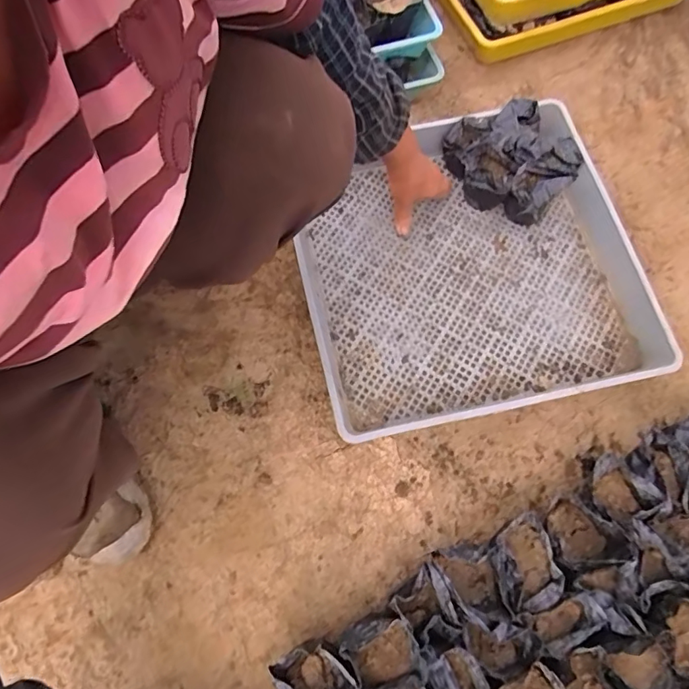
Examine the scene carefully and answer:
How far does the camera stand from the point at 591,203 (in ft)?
2.185

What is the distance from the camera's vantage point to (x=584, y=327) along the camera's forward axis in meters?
0.636

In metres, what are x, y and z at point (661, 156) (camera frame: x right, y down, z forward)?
(0.489, -0.289, 0.736)

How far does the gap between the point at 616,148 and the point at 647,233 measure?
0.151m

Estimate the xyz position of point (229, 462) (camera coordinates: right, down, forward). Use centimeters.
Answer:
(-13.8, 14.4, 57.0)

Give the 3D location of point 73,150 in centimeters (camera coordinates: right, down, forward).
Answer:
(-11.8, -8.4, 21.1)

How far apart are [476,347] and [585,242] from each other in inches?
9.11

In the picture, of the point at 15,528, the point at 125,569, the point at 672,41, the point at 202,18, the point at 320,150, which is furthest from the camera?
the point at 672,41

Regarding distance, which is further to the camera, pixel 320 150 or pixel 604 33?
pixel 604 33

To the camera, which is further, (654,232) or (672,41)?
(672,41)

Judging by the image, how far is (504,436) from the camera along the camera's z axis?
58.2cm

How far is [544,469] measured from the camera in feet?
1.873

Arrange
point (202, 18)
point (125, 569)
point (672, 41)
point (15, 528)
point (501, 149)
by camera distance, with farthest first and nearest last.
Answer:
point (672, 41) → point (501, 149) → point (125, 569) → point (202, 18) → point (15, 528)

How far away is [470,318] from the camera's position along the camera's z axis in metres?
0.634

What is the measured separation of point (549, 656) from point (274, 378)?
416 mm

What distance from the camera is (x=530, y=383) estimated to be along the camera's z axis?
60.3 centimetres

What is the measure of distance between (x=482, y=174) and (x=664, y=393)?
37.2 cm

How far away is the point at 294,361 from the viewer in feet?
2.010

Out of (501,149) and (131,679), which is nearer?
(131,679)

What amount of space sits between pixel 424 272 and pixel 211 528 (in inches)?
16.86

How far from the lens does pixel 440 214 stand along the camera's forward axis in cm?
70.4

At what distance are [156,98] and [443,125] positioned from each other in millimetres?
546

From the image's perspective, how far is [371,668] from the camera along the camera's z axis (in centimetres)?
45.3
